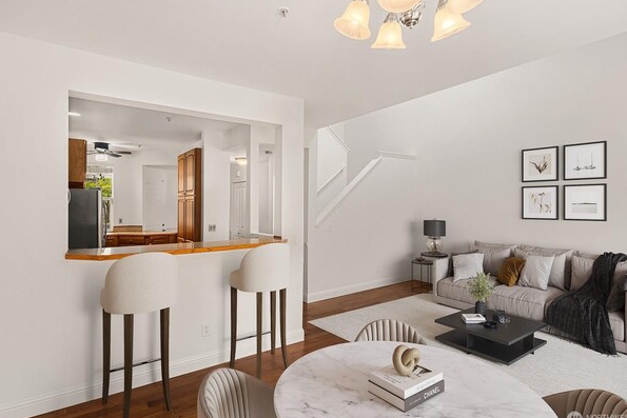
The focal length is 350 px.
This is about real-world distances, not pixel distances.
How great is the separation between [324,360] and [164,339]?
1454mm

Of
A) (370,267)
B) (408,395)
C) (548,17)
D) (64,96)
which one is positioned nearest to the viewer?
(408,395)

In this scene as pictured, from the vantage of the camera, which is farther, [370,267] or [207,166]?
[370,267]

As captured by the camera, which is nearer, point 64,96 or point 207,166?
point 64,96

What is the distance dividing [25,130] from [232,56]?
1.49 m

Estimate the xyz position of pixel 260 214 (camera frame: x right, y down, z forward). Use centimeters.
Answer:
(-100, 10, 657)

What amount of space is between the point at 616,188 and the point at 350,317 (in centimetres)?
354

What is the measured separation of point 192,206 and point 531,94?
511 centimetres

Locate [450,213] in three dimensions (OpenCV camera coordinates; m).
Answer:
(2.37, 0.07, 6.07)

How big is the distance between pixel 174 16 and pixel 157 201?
20.2ft

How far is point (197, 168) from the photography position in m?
5.10

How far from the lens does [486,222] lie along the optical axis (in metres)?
5.54

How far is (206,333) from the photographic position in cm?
310

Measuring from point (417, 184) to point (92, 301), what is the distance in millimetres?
5523

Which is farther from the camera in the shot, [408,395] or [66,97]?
[66,97]

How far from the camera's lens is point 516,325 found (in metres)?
3.44

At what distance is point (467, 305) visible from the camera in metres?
4.70

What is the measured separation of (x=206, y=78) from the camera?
9.91ft

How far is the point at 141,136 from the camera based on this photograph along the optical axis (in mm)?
5325

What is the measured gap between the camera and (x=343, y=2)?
75.2 inches

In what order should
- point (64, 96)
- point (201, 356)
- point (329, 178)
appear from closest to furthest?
1. point (64, 96)
2. point (201, 356)
3. point (329, 178)

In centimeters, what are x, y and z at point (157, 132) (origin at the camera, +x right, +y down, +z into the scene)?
(-225, -111, 500)

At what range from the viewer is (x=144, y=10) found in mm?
1973
